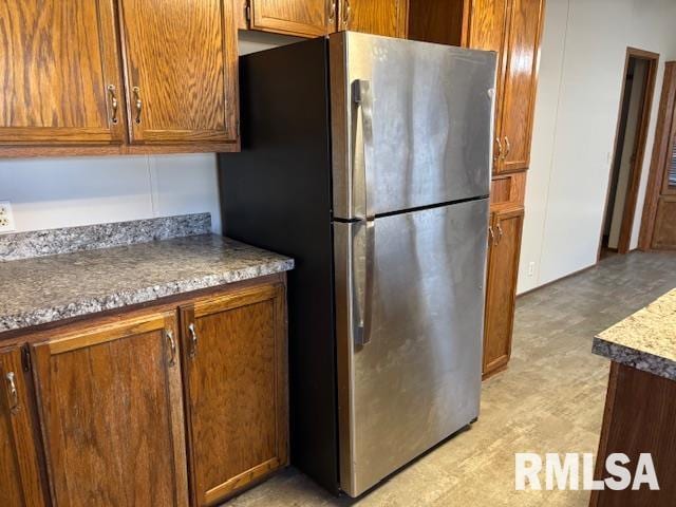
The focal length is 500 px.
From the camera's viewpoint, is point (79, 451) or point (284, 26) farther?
point (284, 26)

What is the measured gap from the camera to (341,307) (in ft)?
5.38

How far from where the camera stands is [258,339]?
5.73 feet

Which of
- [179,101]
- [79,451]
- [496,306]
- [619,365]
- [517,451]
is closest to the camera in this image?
[619,365]

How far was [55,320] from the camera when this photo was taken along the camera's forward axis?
1.30 metres

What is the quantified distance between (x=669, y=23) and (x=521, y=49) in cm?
384

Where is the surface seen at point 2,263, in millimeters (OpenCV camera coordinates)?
(-1145, 34, 1691)

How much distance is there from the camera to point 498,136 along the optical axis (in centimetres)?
230

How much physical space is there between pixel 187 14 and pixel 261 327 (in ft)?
3.58

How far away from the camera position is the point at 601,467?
1076mm

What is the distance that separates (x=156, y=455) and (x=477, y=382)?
1368 mm

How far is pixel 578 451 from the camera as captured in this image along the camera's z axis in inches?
84.0

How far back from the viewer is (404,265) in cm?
174

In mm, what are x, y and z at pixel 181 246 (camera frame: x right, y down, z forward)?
(-614, -27, 1939)

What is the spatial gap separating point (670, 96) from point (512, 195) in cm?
382

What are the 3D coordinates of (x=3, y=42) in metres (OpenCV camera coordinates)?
(-0.91, -0.58, 1.35)

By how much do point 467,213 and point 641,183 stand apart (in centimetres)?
434

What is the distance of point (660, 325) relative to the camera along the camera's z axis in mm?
1098

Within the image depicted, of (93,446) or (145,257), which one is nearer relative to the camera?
(93,446)

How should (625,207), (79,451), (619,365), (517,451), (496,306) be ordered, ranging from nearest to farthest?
(619,365), (79,451), (517,451), (496,306), (625,207)

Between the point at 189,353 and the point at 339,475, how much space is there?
0.73 metres

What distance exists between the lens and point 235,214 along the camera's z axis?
206 cm

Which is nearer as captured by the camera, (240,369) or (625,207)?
(240,369)
